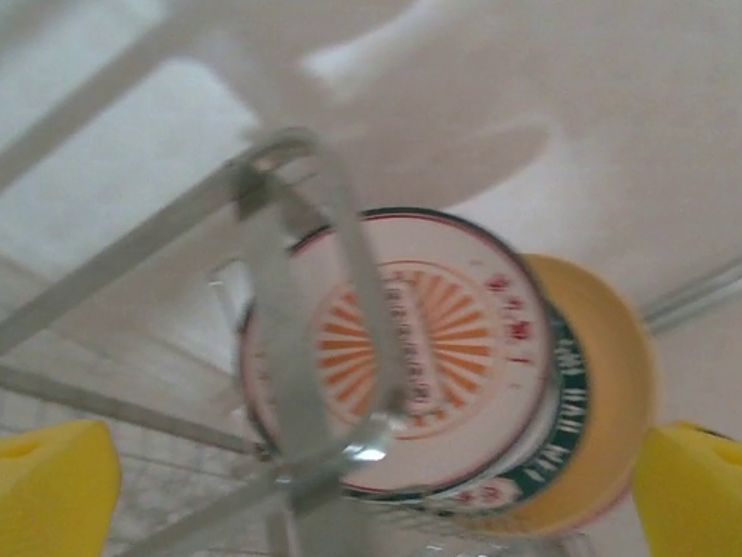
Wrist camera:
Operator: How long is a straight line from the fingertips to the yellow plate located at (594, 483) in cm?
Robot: Around 30.2 centimetres to the yellow plate located at (594, 483).
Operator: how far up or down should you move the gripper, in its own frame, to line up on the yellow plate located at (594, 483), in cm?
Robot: In the end effector's frame, the vertical correction needed to align with the yellow plate located at (594, 483) is 20.9 centimetres down.
